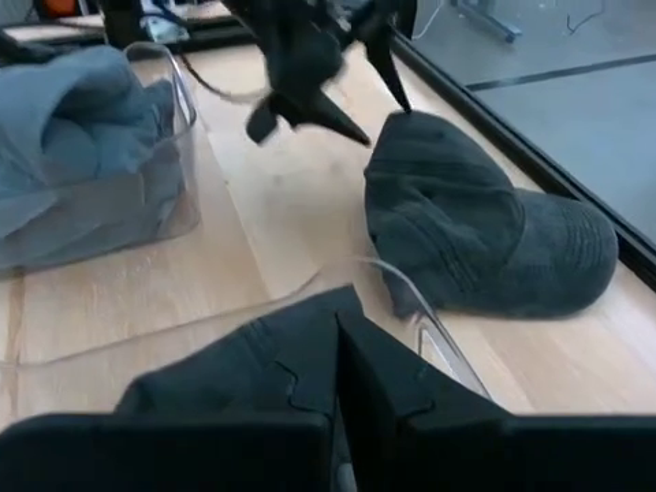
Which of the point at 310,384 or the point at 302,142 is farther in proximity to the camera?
the point at 302,142

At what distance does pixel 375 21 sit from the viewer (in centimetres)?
33.6

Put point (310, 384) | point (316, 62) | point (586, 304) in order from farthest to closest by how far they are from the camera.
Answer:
1. point (586, 304)
2. point (316, 62)
3. point (310, 384)

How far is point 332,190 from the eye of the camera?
1.448 ft

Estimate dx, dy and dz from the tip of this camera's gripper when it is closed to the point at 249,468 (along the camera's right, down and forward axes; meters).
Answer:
(-0.007, -0.002, -0.076)

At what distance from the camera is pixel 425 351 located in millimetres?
328

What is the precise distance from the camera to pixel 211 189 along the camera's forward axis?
1.416ft

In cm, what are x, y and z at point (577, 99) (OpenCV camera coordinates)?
(125.3, -74.4, 232.6)

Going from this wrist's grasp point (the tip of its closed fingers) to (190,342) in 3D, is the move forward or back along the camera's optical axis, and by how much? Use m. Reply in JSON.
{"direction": "forward", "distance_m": 0.208}

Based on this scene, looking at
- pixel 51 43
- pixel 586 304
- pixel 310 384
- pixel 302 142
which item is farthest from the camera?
pixel 51 43

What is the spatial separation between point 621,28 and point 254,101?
329.5 cm

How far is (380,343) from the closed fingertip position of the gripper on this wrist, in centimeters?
3.0

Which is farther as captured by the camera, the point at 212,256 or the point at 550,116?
the point at 550,116

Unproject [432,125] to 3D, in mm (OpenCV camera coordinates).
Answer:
(82, -96, 357)

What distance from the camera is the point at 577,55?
2641mm

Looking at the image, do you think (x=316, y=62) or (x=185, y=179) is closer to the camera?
(x=316, y=62)

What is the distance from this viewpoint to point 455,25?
2.832 m

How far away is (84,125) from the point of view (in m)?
0.309

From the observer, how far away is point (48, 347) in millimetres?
305

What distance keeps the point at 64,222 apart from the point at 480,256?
0.320m

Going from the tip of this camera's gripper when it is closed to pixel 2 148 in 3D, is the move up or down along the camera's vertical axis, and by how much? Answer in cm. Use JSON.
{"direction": "up", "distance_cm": 8.6}

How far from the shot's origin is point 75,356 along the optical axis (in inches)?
11.91

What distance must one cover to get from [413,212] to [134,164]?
209mm

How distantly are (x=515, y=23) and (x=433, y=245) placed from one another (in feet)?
10.252

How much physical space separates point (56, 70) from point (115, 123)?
2.26 inches

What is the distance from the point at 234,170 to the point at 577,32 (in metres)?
3.181

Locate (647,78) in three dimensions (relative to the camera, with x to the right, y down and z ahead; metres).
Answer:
(1.704, -0.900, 2.502)
